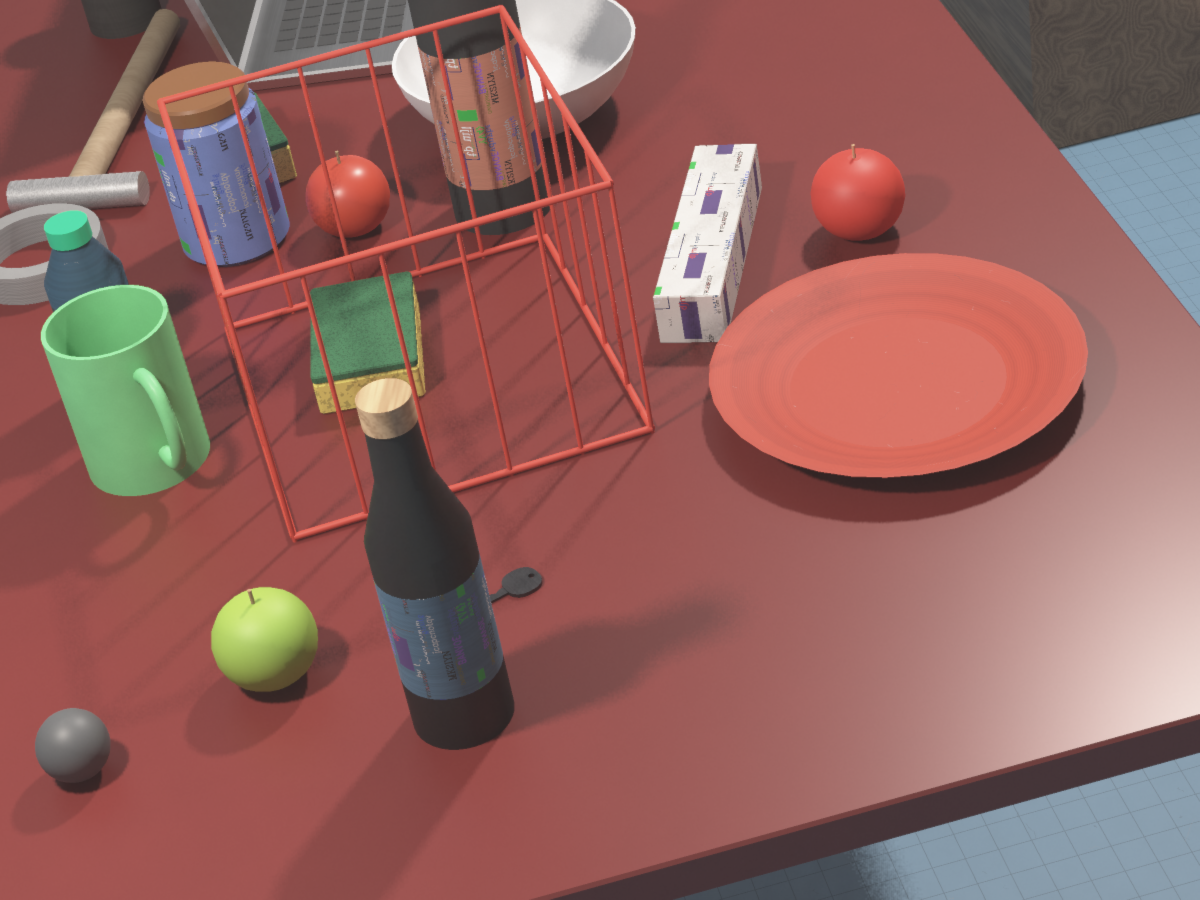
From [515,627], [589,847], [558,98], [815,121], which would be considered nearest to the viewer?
[589,847]

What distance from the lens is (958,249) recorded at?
167.4cm

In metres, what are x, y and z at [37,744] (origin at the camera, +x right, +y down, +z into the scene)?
(-0.322, 0.169, 1.358)

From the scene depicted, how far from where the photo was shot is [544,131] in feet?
6.031

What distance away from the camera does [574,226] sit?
1.774 metres

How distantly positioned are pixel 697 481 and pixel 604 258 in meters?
0.157

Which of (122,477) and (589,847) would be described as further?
(122,477)

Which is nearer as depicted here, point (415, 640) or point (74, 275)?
point (415, 640)

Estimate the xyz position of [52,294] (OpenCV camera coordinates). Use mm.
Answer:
(-374, -106, 1619)

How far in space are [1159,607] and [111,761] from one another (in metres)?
0.614

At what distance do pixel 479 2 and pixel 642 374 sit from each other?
0.321 metres

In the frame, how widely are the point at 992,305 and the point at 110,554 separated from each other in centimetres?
60.8

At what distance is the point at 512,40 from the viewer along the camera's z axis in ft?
5.582

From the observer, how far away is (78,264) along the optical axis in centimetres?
160.9

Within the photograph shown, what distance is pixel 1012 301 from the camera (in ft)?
5.215

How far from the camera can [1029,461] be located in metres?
1.478

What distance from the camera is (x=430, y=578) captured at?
127.4 cm
